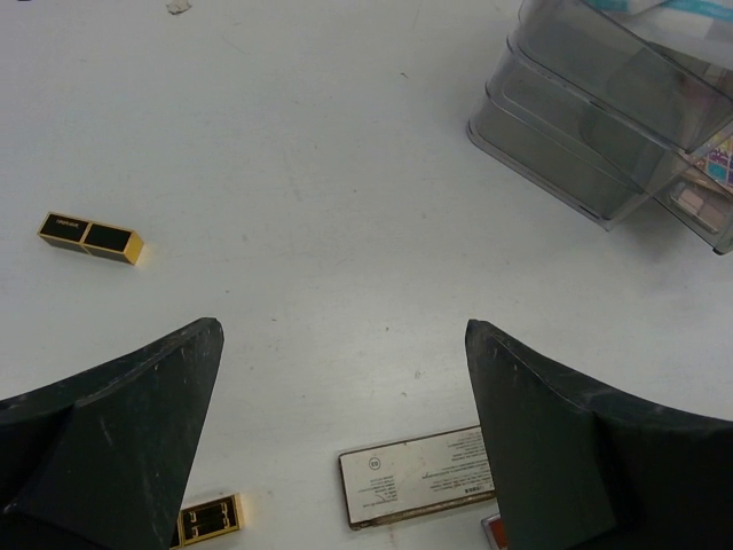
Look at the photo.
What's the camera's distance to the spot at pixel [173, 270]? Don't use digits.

Thirty-eight centimetres

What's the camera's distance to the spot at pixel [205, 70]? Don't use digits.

Forty-seven centimetres

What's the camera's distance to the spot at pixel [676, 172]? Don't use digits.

Thirty-eight centimetres

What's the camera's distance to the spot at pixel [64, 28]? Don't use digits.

Forty-eight centimetres

